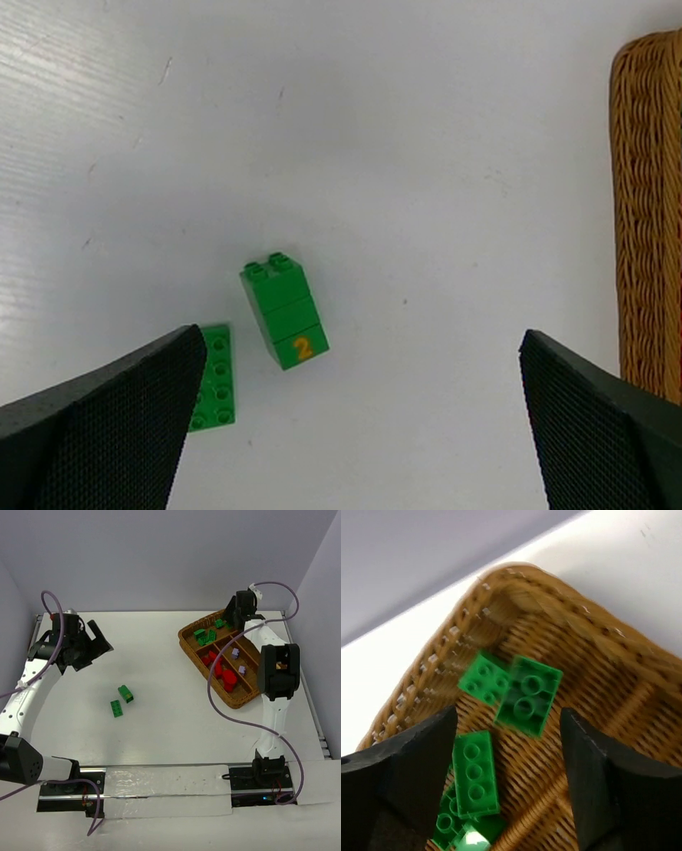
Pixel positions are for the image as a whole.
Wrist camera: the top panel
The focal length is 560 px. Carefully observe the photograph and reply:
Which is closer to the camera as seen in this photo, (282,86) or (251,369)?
(282,86)

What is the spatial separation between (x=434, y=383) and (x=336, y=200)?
16.3 centimetres

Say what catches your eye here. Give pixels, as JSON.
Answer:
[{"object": "flat plate", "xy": [214, 375]}]

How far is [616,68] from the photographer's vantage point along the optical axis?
16.77 inches

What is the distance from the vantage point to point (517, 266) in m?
0.432

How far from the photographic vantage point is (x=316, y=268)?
1.202 feet

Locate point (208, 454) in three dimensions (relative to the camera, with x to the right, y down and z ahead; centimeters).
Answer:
(-8.4, 12.8, 36.2)

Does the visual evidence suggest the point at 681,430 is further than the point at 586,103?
No

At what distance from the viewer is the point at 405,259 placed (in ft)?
1.283

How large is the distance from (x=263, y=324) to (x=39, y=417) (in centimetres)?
24.5

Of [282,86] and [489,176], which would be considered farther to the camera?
[489,176]

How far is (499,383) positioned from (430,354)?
7.6 centimetres

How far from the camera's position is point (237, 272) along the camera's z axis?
346mm

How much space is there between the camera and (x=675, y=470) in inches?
2.62

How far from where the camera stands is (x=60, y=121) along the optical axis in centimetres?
29.6

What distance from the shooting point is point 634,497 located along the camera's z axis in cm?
7.8

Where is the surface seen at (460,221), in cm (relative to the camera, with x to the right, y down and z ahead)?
(8.7, -2.4, 40.3)

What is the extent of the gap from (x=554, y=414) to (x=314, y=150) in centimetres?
26.2
